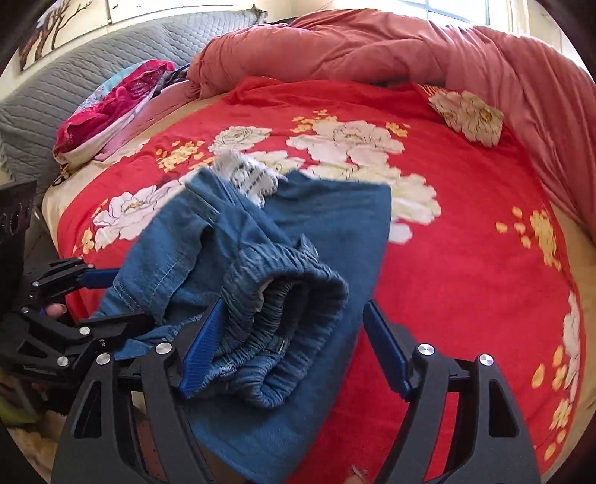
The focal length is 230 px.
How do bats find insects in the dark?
Many bats use echolocation, listening for echoes of their own calls.
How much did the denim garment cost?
Can't tell from the photo
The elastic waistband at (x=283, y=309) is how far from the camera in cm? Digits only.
11.5
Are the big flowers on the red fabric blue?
No, the big flowers on the red fabric are whitish cream.
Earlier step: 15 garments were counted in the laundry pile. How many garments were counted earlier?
15 garments
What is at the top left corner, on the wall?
A picture of bare trees
